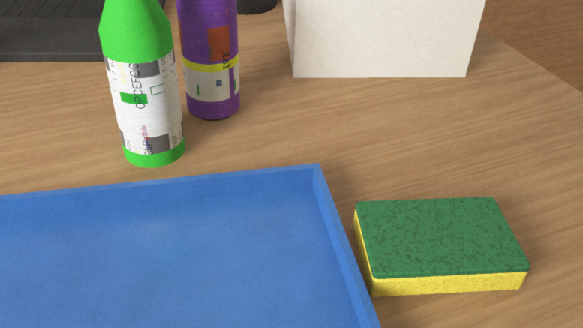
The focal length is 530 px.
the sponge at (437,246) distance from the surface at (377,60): 28cm
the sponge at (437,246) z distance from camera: 37cm
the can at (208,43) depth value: 47cm
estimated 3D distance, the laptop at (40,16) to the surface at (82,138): 26cm
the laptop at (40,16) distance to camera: 67cm
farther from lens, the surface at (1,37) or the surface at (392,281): the surface at (1,37)
